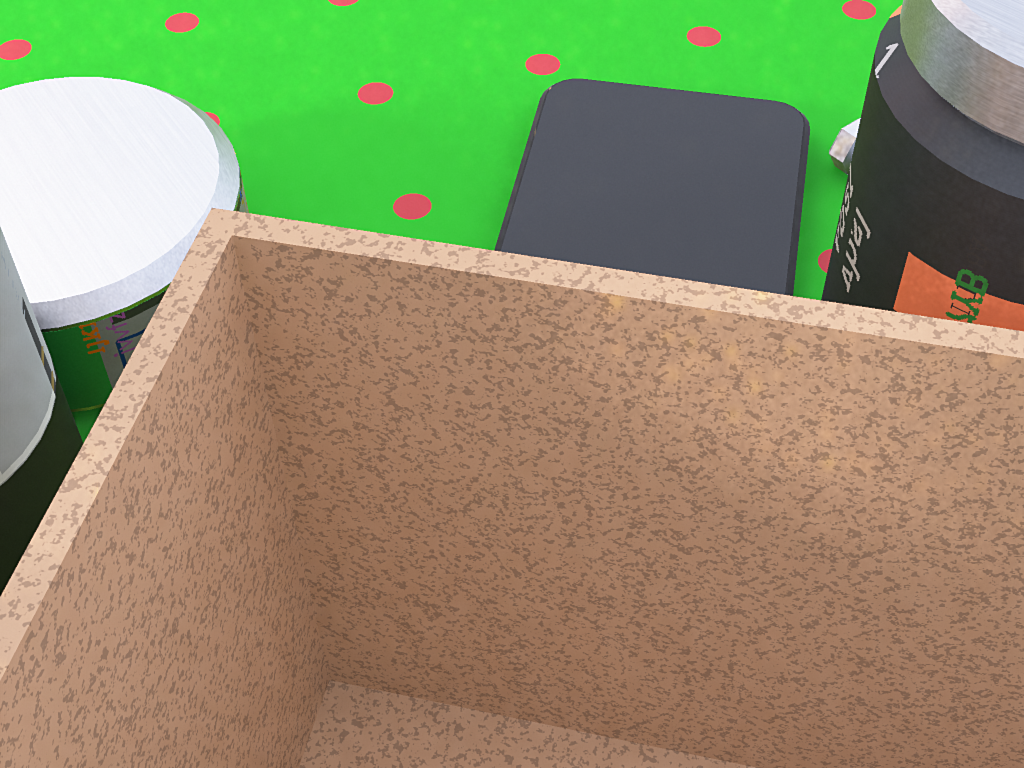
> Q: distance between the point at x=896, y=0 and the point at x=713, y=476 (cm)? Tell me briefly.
27.0 centimetres
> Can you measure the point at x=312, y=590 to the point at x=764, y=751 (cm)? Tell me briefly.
That's roughly 8.6 centimetres.
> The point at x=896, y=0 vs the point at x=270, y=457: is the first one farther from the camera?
Yes.
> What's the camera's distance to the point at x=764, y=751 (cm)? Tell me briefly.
Approximately 25.7 centimetres.
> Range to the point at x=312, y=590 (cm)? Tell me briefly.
The camera is 25.1 centimetres from the point at x=312, y=590.
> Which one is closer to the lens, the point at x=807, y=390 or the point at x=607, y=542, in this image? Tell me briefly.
The point at x=807, y=390, I think.
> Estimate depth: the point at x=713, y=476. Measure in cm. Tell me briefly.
Approximately 20.1 centimetres.
